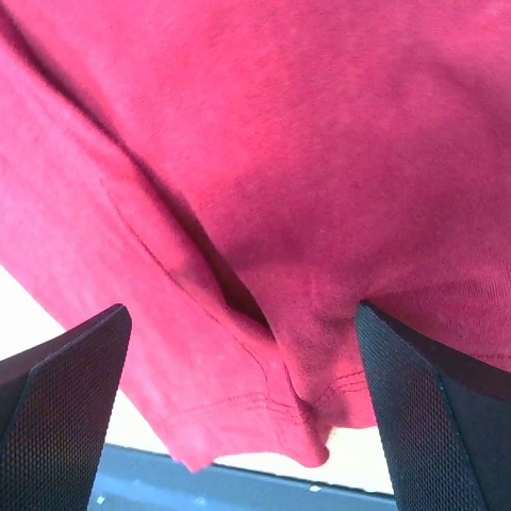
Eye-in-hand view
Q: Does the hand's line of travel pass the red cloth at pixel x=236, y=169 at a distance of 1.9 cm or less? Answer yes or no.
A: no
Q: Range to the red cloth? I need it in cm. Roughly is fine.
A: 13
